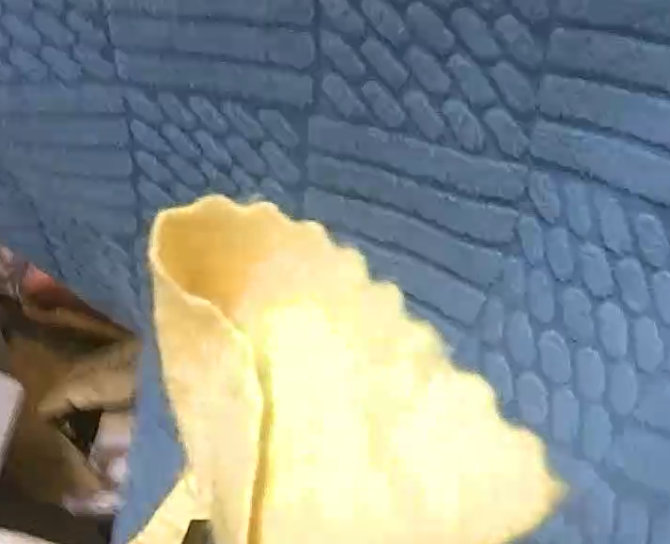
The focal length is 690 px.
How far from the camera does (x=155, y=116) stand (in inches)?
8.12

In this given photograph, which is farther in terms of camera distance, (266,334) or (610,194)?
(610,194)

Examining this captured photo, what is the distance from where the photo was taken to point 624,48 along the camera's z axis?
14.4cm

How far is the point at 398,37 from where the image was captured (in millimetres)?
164

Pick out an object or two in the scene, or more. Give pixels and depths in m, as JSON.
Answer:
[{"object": "folded yellow cloth", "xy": [338, 442], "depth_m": 0.099}]

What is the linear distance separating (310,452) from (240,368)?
0.062 feet

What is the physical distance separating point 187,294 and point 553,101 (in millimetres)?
99

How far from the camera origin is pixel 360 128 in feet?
0.610

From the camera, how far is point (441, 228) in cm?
19.2

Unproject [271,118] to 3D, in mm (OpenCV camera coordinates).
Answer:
(-17, -44, 195)

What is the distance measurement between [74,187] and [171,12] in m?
0.085

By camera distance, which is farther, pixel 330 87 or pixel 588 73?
pixel 330 87

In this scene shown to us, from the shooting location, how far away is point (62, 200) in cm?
24.2

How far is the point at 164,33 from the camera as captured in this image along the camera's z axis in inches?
7.25

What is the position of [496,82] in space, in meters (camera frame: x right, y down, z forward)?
(0.040, -0.047, 0.163)

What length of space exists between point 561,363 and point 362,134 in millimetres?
79

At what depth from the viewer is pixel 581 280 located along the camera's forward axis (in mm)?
171

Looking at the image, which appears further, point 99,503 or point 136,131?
point 99,503
